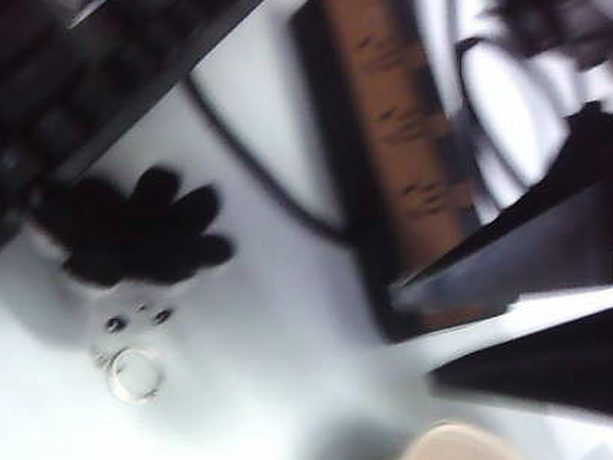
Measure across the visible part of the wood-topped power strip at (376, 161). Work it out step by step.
True span ~ 7.2 cm
Edge pixels: (333, 175), (454, 138)
Apparent span = sqrt((454 - 333)**2 + (175 - 138)**2) = 127 px
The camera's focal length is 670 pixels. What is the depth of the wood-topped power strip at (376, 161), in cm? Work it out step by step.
Distance = focal length * true span / apparent span = 670 * 7.2 / 127 = 38.0 cm
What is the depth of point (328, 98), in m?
0.368
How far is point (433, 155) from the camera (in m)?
0.369
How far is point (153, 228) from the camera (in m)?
0.276
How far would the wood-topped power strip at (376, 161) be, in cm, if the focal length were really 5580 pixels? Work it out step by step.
Distance = focal length * true span / apparent span = 5580 * 7.2 / 127 = 316.3 cm
